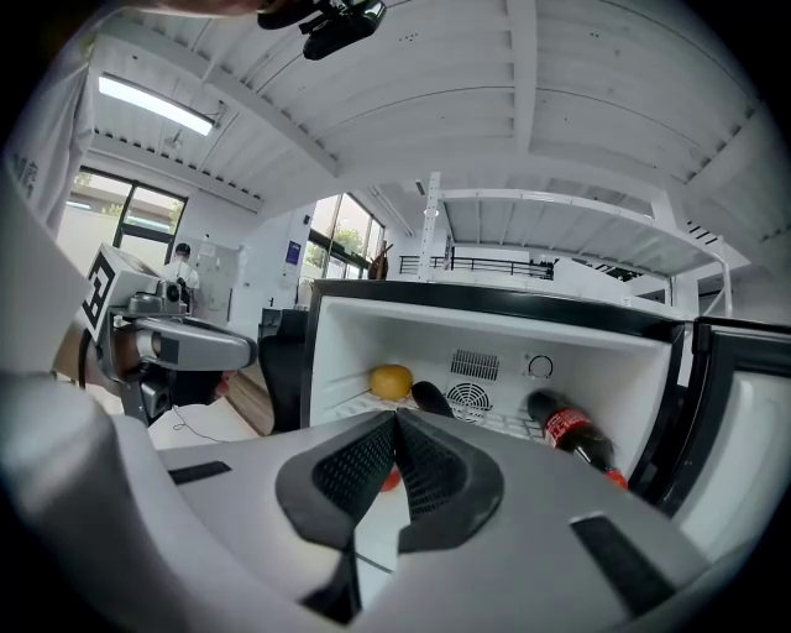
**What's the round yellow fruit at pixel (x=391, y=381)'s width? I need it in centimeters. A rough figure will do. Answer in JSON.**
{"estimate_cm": 7}

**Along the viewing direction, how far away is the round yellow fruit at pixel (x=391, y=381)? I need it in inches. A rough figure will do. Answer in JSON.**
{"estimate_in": 11}

